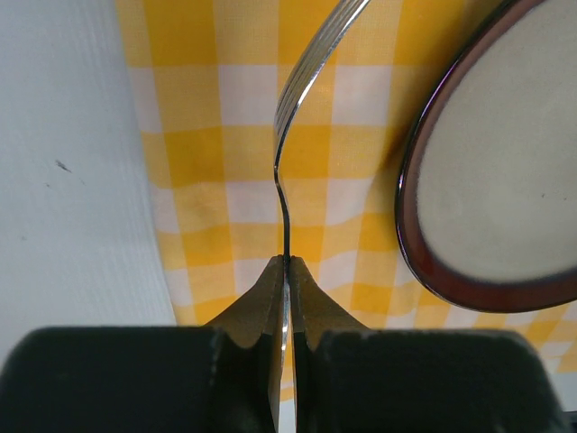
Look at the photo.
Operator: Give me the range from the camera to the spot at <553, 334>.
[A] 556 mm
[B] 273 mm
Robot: [B]
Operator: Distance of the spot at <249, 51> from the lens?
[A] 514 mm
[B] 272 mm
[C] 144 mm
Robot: [C]
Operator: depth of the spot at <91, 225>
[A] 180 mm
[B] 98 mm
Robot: [A]
